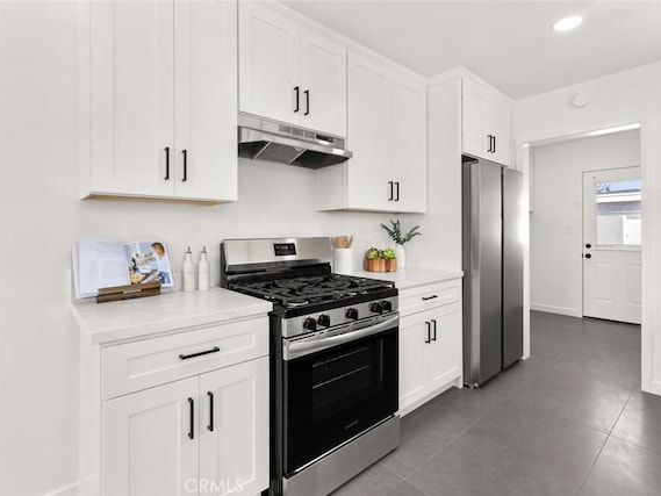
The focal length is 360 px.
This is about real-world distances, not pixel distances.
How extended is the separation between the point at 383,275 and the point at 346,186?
72cm

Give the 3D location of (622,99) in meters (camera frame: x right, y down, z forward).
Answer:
(2.45, -1.25, 2.93)

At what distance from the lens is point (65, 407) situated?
171 centimetres

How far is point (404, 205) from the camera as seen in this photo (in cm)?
288

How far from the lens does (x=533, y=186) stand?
5.57 metres

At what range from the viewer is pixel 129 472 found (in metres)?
1.30

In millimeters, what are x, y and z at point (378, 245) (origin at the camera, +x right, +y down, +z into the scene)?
(424, -21, 3141)

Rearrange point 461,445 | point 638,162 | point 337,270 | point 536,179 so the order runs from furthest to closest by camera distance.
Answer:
1. point 536,179
2. point 638,162
3. point 337,270
4. point 461,445

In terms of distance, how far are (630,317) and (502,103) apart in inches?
142

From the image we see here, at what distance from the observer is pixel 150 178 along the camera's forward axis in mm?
1638

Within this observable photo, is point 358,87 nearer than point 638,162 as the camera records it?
Yes

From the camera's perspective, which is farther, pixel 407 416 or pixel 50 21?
pixel 407 416

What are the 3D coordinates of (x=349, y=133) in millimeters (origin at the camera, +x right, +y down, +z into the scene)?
(130, -788, 2444)

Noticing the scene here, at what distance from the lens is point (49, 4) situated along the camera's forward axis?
1.64 m

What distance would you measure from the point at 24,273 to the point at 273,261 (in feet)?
3.96

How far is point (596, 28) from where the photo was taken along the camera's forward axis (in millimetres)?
2348

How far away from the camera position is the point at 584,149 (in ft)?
16.4

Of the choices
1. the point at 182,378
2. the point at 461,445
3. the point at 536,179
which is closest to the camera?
the point at 182,378

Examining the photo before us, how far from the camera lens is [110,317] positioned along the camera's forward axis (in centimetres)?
140

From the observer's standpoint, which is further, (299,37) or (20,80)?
(299,37)

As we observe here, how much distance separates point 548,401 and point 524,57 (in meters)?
2.64

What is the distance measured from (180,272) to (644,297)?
3489 millimetres

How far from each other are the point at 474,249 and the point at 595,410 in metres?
1.41
